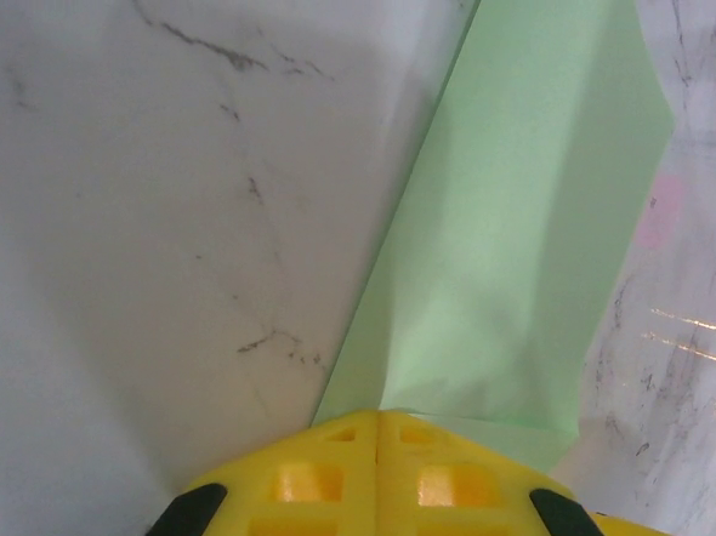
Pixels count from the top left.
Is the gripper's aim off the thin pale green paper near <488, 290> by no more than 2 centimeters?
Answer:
No.
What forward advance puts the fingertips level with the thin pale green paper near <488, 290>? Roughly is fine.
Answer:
0.02 meters.
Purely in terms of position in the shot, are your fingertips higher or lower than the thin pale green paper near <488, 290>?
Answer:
Lower.
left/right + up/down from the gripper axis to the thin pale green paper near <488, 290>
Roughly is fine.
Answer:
Right 0.02 meters; up 0.02 meters.
